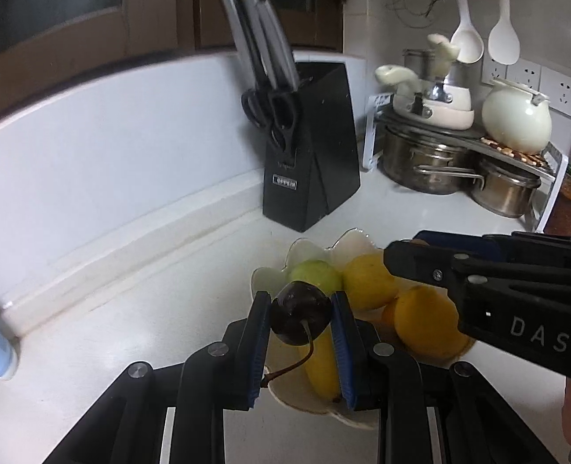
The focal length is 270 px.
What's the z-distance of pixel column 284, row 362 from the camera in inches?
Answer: 7.7 inches
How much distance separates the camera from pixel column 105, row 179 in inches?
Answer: 10.5 inches
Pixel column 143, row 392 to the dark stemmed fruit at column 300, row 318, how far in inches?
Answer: 2.7 inches
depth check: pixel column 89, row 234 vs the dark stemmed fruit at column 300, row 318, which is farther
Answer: pixel column 89, row 234
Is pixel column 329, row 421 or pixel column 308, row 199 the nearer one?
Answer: pixel column 329, row 421
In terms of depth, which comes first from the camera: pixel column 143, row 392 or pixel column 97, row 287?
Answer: pixel column 143, row 392
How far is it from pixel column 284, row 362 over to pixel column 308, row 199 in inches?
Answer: 8.8 inches
